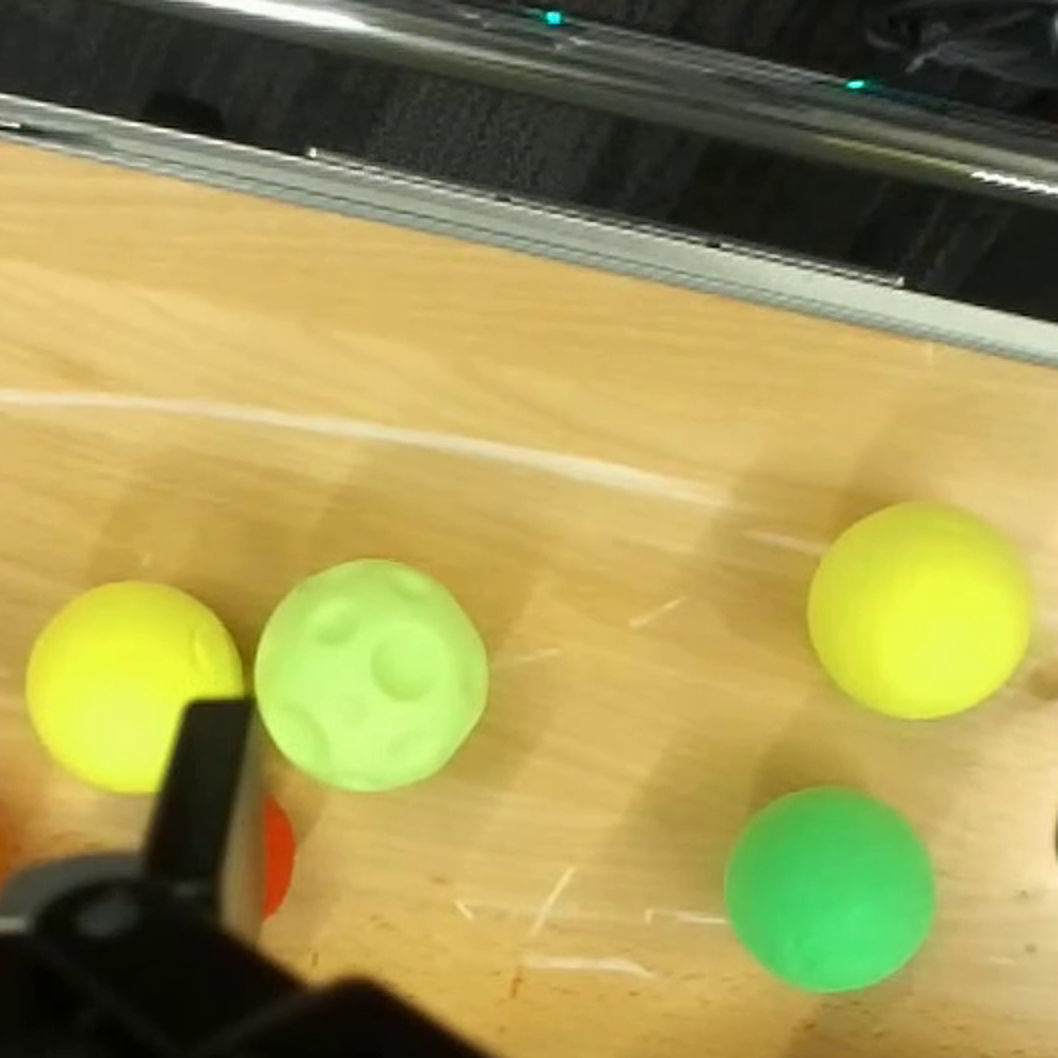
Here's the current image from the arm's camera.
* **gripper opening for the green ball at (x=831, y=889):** 6 centimeters
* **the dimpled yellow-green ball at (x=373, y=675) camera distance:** 39 centimeters
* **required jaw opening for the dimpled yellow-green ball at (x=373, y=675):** 6 centimeters
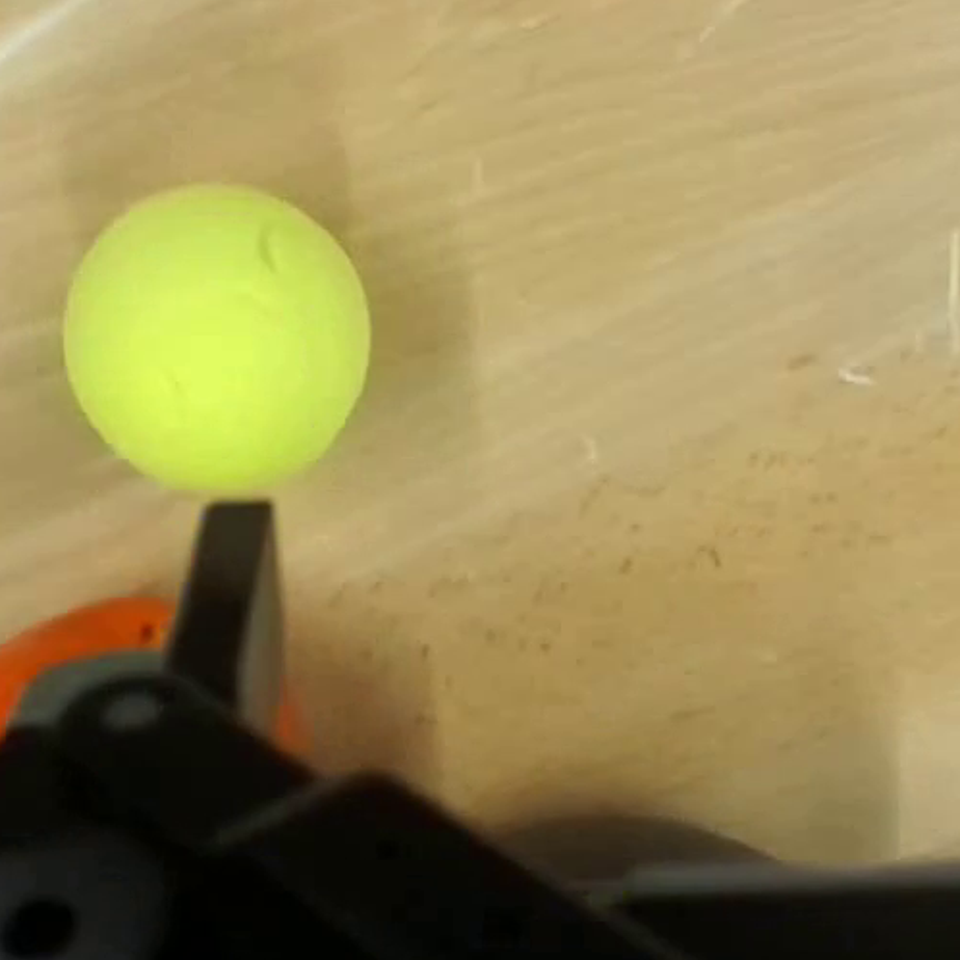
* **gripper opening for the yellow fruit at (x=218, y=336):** 6 centimeters
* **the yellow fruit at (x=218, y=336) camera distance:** 25 centimeters
